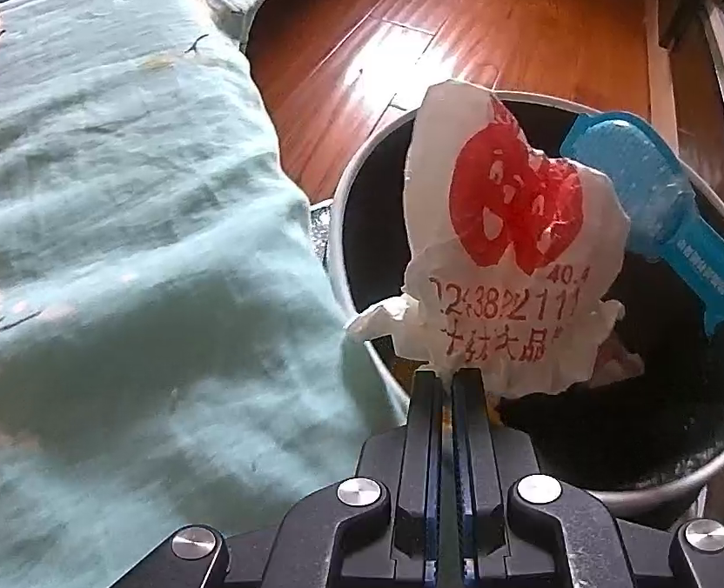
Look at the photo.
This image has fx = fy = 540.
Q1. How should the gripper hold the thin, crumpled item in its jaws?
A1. Pinch it firmly enough that it doesn't slip, and move slowly so it doesn't tear.

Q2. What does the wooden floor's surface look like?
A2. It is reddish-brown and glossy, with visible seams between the boards and a bright reflection.

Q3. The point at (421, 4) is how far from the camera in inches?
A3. Roughly 45.0 in

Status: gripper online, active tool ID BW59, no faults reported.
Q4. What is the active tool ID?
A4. BW59

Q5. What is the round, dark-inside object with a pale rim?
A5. A bin

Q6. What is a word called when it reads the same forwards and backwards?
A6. A word that reads the same in both directions is called a palindrome.

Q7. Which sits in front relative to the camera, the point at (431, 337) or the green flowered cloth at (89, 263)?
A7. The point at (431, 337)

